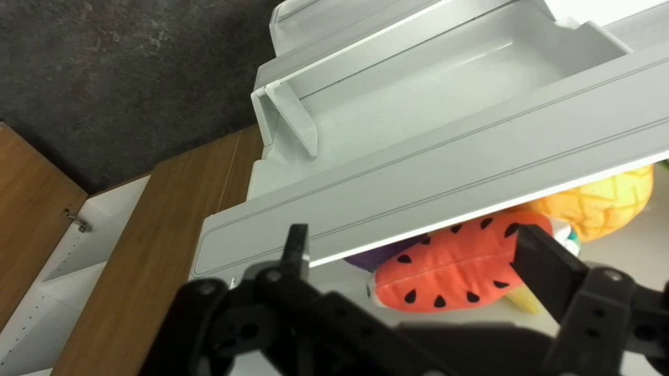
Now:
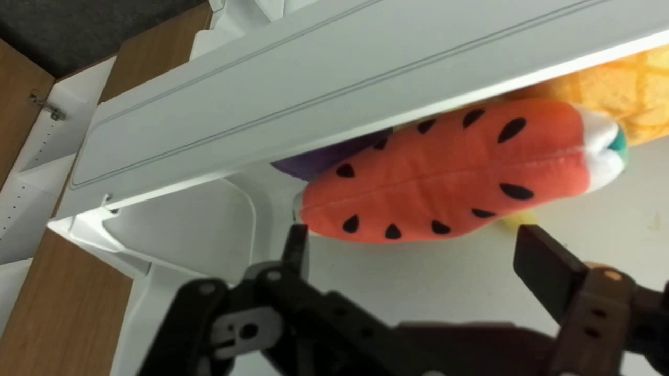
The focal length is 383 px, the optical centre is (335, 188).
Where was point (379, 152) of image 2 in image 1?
[426, 246]
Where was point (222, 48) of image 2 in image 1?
[308, 179]
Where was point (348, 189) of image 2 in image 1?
[408, 271]
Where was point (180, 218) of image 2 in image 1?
hidden
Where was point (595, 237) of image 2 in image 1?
hidden
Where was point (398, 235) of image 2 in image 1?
[443, 304]
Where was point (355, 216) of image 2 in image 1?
[413, 290]
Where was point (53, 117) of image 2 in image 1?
[81, 229]
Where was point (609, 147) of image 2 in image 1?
[568, 238]
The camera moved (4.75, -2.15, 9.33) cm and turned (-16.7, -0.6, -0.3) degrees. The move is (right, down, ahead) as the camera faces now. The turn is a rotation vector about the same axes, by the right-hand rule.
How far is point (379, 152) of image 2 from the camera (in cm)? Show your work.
Same point in image 1: (426, 246)
Lens distortion: small
Without the rotation = (426, 246) rotated by (16.7, 0.6, 0.3) degrees = (430, 134)
Disparity in x = 430 - 379 = 51 px
Pixels from centre = 430 - 335 = 95 px
Depth = (focal length * move right - pixels from centre * move ahead) / disparity = (383 * 4.75 - 95 * 9.33) / 51 = (1819.25 - 886.35) / 51 = 932.9 / 51 = 18.3 cm
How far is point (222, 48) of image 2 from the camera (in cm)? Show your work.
Same point in image 1: (308, 179)
Lens distortion: small
Without the rotation = (308, 179) rotated by (16.7, 0.6, 0.3) degrees = (311, 63)
Disparity in x = 311 - 222 = 89 px
Pixels from centre = 311 - 335 = -24 px
Depth = (focal length * move right - pixels from centre * move ahead) / disparity = (383 * 4.75 - (-24) * 9.33) / 89 = (1819.25 - (-223.92)) / 89 = 2043.17 / 89 = 23.0 cm
